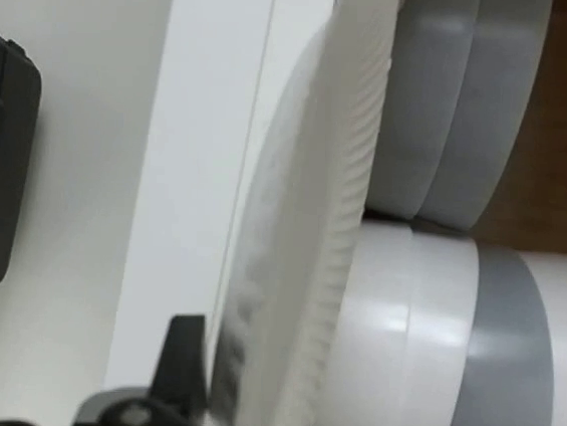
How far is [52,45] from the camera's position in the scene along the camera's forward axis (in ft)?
1.910

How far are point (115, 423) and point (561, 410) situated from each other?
0.310 m

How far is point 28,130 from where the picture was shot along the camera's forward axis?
53.7 cm

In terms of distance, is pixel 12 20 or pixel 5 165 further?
pixel 12 20

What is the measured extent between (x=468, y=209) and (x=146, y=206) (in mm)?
221

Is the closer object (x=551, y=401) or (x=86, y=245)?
(x=551, y=401)

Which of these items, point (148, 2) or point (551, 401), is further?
point (148, 2)

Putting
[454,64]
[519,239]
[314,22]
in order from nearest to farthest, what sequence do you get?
[314,22], [454,64], [519,239]

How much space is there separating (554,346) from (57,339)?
1.245 feet

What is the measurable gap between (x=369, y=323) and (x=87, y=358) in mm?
292

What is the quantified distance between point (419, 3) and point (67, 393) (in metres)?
0.402

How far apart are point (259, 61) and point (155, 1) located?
0.378 m

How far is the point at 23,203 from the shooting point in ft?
1.905

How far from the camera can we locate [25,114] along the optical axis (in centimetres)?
52.8

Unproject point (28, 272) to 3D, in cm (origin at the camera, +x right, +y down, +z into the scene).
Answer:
(-20.3, 4.8, 58.0)

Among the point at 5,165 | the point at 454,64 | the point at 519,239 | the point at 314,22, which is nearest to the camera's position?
the point at 314,22

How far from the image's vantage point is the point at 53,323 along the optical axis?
579 millimetres

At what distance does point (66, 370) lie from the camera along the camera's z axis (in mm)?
577

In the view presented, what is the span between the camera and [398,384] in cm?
36.8

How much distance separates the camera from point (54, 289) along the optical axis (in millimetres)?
579

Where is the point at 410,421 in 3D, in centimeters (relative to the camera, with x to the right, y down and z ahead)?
(6.4, 10.6, 36.8)

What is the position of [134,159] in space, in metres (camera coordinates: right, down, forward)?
(-0.117, -0.042, 0.581)

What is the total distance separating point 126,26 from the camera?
582mm
